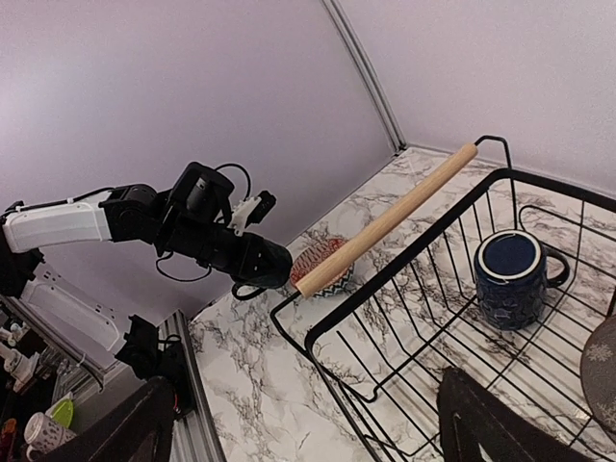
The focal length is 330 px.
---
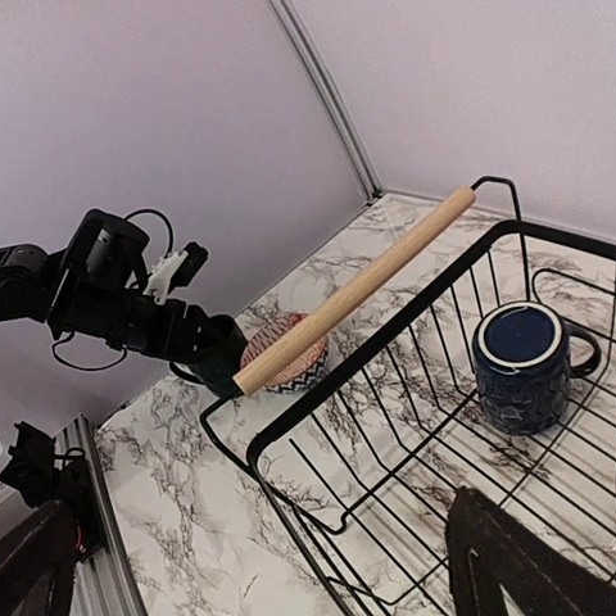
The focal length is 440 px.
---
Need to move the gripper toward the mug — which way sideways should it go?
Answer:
right
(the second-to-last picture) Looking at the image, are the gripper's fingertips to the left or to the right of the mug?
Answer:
left
